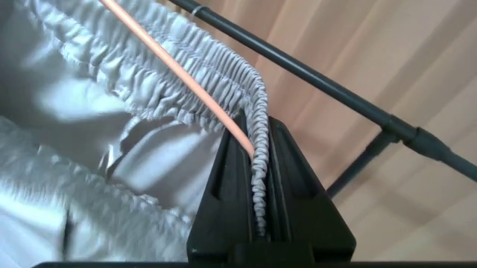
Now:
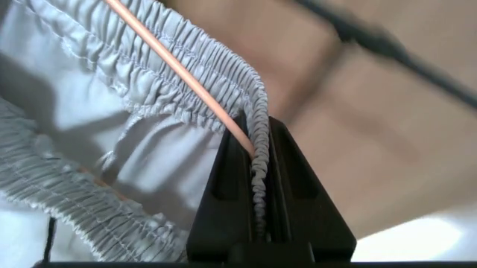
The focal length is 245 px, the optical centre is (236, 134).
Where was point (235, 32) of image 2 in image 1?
[284, 115]
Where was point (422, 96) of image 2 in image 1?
out of view
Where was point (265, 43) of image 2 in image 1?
[311, 126]
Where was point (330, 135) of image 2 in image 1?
[376, 222]
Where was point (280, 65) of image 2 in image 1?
[324, 147]
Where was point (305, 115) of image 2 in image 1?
[348, 197]
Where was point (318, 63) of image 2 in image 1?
[362, 149]
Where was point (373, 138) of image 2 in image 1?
[427, 231]
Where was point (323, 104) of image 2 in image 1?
[367, 188]
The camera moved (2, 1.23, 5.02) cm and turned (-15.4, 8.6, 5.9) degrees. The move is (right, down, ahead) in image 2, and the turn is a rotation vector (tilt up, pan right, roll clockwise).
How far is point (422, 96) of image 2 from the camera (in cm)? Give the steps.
Same point in image 1: out of view, so can't triangulate
Depth by eye ≈ 60.9 cm
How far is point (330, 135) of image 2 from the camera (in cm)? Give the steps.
Same point in image 1: (376, 222)
Lens distortion: small
Without the rotation = (376, 222) rotated by (15.4, -8.6, -5.9) degrees = (329, 138)
Parallax in y = 138 − 135 = 3 px, too small to triangulate
Depth by eye ≈ 77.5 cm
